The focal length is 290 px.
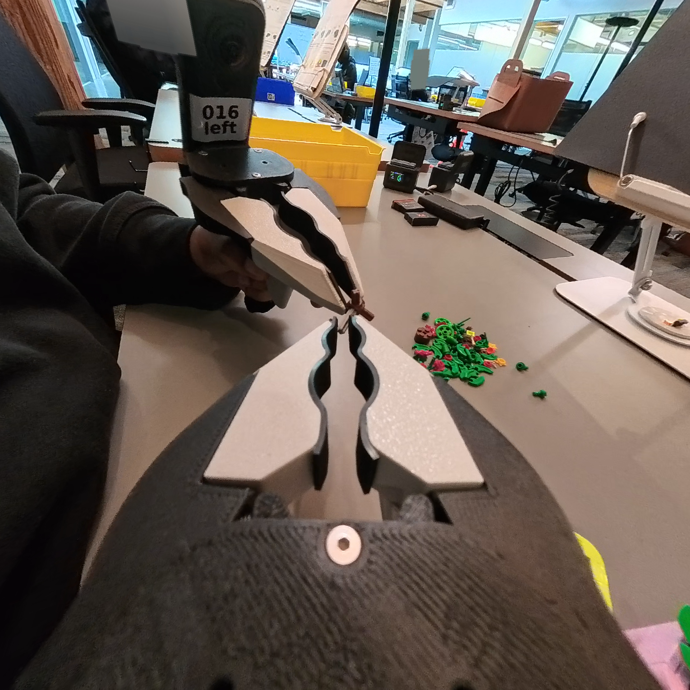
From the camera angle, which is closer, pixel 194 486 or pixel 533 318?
pixel 194 486

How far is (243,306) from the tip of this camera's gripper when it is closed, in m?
0.188

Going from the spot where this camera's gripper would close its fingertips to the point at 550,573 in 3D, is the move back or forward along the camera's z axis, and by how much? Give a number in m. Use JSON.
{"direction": "back", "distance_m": 0.103}

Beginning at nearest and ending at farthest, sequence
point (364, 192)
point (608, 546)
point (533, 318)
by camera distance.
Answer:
1. point (608, 546)
2. point (533, 318)
3. point (364, 192)

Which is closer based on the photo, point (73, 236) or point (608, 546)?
point (608, 546)

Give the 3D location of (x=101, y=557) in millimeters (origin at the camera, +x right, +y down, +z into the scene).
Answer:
(-43, 38, 52)

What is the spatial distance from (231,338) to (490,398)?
237mm

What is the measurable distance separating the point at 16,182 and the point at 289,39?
5.500 m

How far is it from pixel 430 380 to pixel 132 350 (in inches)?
9.96

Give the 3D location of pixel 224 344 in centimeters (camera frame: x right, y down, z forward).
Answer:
(-10.8, 0.0, 26.0)

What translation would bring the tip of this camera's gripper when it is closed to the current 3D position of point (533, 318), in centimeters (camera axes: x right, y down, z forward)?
(23.1, -1.9, 20.3)

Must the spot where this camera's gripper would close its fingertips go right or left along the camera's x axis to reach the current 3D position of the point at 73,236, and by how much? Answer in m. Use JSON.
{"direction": "left", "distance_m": 0.247}

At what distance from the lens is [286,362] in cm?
10.0

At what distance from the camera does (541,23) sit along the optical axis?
16.045ft

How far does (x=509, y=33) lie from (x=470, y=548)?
25.139 feet

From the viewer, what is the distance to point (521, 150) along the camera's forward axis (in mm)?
2041

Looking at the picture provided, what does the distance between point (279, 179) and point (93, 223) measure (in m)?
0.188

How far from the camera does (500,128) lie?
6.282 ft

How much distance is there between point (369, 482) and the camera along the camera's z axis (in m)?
0.078

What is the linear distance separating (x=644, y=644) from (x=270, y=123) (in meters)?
0.780

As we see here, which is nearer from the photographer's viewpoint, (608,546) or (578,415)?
(608,546)

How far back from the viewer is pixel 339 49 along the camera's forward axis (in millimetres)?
1015

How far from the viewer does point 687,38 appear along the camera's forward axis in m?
0.315

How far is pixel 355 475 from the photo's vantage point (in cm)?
19.0

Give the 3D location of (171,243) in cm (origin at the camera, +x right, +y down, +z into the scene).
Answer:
(-15.4, -9.0, 25.7)

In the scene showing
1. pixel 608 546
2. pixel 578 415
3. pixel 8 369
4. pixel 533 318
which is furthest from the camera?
pixel 533 318

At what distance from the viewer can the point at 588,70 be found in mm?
4452
